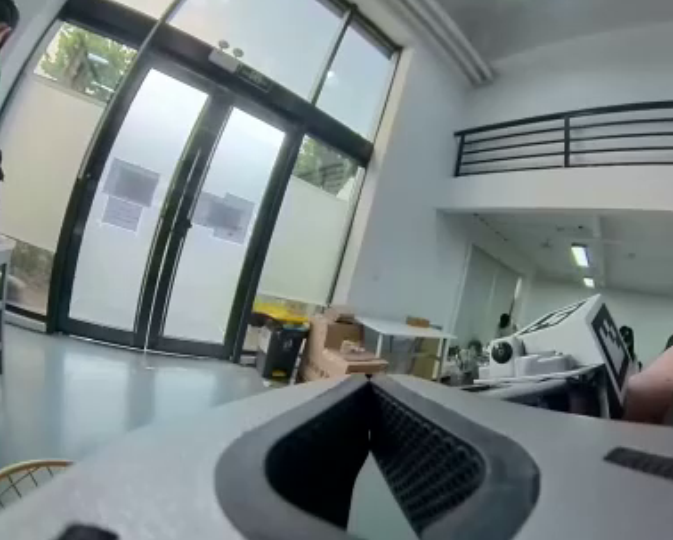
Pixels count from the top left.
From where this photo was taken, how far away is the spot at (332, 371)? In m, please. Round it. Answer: 2.1
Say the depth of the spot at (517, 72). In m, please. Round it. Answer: 2.7
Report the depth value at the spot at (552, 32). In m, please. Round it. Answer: 2.1
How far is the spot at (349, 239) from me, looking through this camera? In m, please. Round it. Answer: 3.0
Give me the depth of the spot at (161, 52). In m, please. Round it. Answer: 1.7
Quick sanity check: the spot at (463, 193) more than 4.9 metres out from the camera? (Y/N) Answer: N.
